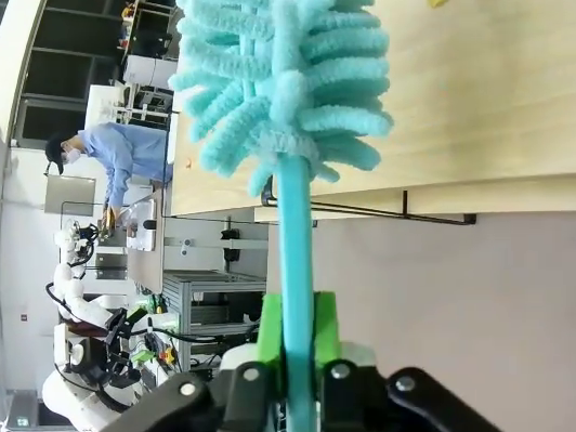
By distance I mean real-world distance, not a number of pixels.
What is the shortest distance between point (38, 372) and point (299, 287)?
7159 millimetres

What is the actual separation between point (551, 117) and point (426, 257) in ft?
1.616

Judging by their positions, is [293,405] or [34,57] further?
[34,57]

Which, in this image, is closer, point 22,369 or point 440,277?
point 440,277

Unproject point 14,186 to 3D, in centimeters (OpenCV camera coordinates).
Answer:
(-437.1, -49.1, 519.7)

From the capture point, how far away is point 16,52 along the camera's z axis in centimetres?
476.4

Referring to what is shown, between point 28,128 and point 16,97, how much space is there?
55.3 cm

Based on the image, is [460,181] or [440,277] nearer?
[460,181]

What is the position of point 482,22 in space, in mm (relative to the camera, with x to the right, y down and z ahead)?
(117, -118, 197)

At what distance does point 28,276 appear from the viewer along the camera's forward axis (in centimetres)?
531.9

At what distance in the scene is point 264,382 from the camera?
0.098m

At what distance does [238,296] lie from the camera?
8.986 ft

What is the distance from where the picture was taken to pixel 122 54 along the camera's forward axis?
582.2cm

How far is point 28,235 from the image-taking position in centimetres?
533.3

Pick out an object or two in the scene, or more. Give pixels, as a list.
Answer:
- duster [286,77]

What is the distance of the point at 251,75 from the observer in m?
0.110

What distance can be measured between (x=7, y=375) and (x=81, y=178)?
3.644 m

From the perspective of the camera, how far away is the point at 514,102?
0.598ft
